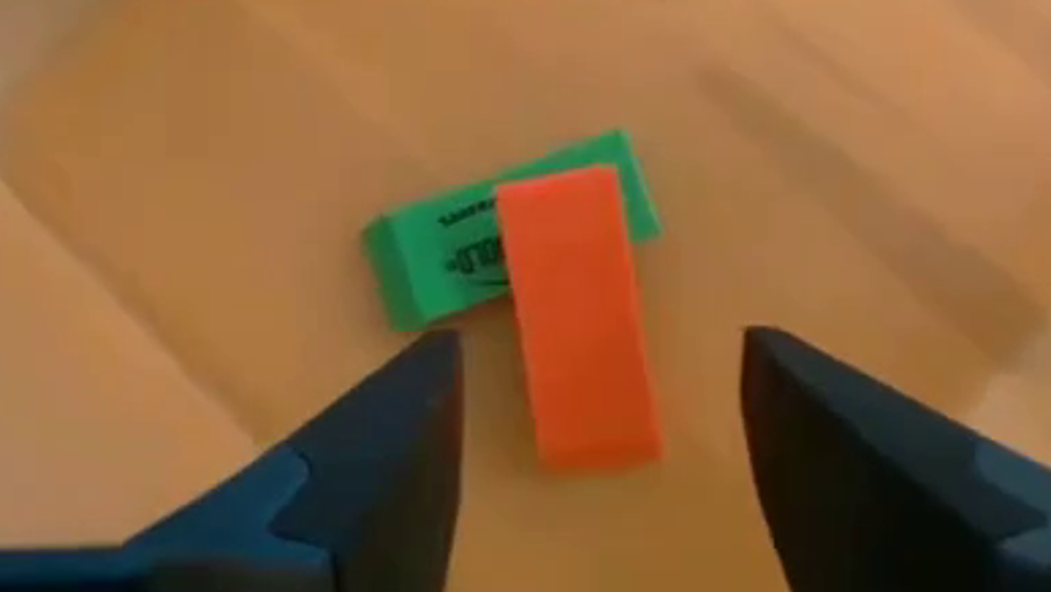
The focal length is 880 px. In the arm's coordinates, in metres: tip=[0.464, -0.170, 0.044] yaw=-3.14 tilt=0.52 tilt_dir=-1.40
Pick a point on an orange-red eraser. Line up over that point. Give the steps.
Orange-red eraser: at (563, 224)
Spot straight below the gripper: (615, 360)
Offset right in the image: about -0.008 m
Offset up in the image: about 0.022 m
Image right, in the arm's axes = (cos(yaw), sin(yaw)) = (cos(-3.14), sin(-3.14)) = (-1.000, -0.002)
Image up, in the arm's axes = (-sin(yaw), cos(yaw)) = (0.002, -1.000)
Move = offset right * image right + offset up * image up = -0.008 * (-1.000, -0.002) + 0.022 * (0.002, -1.000) = (0.008, -0.022) m
New position = tip + move = (0.464, -0.170) + (0.008, -0.022) = (0.472, -0.192) m
Length of the move = sqrt(0.008^2 + (-0.022)^2) = 0.023 m
Lined up before the move (within 0.02 m)? 0.023 >= 0.02, so no
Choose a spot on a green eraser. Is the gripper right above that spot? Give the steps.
Green eraser: at (433, 240)
Spot straight below the gripper: (615, 360)
Offset right in the image: about -0.031 m
Offset up in the image: about 0.020 m
Image right, in the arm's axes = (cos(yaw), sin(yaw)) = (cos(-3.14), sin(-3.14)) = (-1.000, -0.002)
Image up, in the arm's axes = (-sin(yaw), cos(yaw)) = (0.002, -1.000)
Move = offset right * image right + offset up * image up = -0.031 * (-1.000, -0.002) + 0.020 * (0.002, -1.000) = (0.031, -0.020) m
New position = tip + move = (0.464, -0.170) + (0.031, -0.020) = (0.495, -0.190) m
Length of the move = sqrt(0.031^2 + (-0.020)^2) = 0.037 m
Lined up (within 0.02 m)? 0.037 >= 0.02, so no
